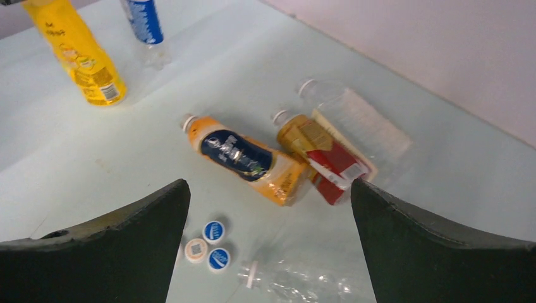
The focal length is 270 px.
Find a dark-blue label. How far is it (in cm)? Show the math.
Location: (243, 157)
Opposite edges: (205, 137), (267, 171)
Apparent size = sqrt((267 - 205)**2 + (171 - 137)**2) = 71 px
Real size ~ 10.2 cm
Depth = focal length * real size / apparent size = 270 * 10.2 / 71 = 38.8 cm
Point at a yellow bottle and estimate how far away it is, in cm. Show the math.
Location: (84, 60)
Opposite edges: (58, 60), (92, 36)
Apparent size = sqrt((92 - 58)**2 + (60 - 36)**2) = 42 px
Real size ~ 5.8 cm
Depth = focal length * real size / apparent size = 270 * 5.8 / 42 = 37.3 cm
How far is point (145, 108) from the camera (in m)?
0.48
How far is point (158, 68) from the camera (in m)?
0.54
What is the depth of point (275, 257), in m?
0.36
